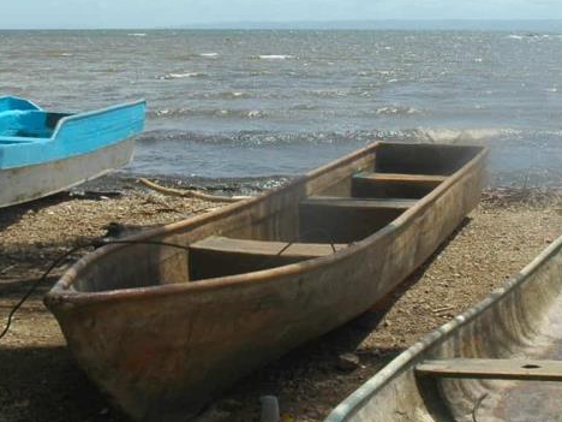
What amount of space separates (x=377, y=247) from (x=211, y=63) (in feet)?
147

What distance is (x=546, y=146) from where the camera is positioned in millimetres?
19482

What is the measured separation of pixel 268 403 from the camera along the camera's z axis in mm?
5287

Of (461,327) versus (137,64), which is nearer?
(461,327)

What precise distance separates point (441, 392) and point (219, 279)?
126 centimetres

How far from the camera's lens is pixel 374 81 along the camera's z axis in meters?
37.0

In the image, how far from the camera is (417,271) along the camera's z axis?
8440 mm

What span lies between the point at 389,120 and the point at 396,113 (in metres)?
1.51

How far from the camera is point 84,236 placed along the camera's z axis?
9733mm

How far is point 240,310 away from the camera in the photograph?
16.8 ft

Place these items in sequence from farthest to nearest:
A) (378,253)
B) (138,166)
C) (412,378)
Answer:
(138,166)
(378,253)
(412,378)

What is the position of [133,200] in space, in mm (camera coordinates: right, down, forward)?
(-1853, -136, 12256)

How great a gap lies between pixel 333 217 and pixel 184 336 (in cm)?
352

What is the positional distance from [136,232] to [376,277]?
1.63m

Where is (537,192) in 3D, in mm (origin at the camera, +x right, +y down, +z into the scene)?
(3485, -245, 13109)

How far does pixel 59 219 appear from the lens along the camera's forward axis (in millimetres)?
10437

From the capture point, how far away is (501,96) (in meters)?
31.1

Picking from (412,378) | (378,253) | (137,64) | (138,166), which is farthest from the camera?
(137,64)

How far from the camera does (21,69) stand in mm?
43509

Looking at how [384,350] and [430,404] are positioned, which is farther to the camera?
[384,350]

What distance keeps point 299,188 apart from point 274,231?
649 millimetres

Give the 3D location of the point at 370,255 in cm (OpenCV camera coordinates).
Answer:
(58, 29, 631)

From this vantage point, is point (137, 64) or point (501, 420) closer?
point (501, 420)
